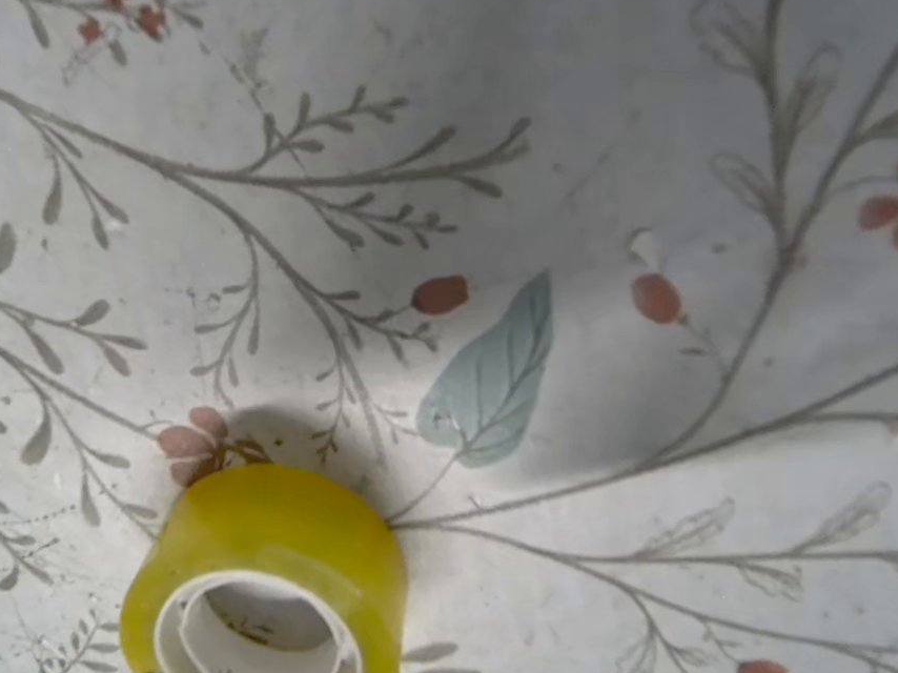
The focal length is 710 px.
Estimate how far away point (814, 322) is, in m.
0.10
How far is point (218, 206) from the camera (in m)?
0.11
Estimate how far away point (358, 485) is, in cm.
12.6
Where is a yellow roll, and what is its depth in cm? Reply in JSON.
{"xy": [281, 648], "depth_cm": 14.4}
